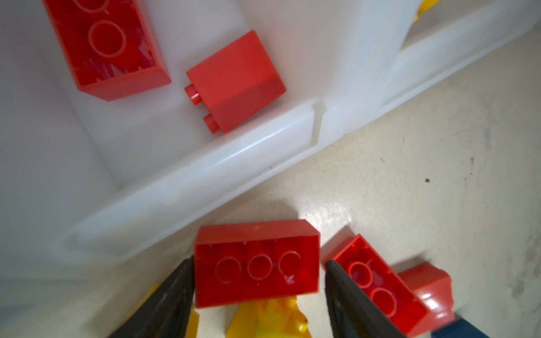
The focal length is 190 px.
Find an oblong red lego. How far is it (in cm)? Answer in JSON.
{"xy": [263, 231], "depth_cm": 10.1}
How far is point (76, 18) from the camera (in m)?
0.075
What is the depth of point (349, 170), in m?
0.125
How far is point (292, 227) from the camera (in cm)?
10.8
